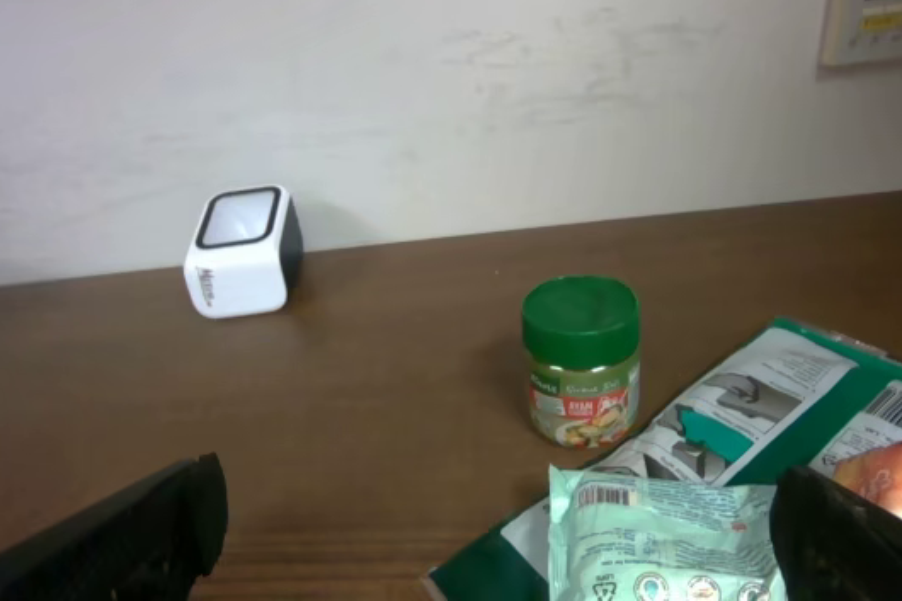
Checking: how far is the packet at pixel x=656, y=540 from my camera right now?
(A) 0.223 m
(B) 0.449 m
(A) 0.223 m
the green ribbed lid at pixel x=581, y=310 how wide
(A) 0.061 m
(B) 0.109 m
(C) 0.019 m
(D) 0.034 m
(A) 0.061 m
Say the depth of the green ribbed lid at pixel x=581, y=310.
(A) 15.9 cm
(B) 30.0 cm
(B) 30.0 cm
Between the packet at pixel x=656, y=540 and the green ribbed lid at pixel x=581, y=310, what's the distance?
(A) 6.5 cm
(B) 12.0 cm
(B) 12.0 cm
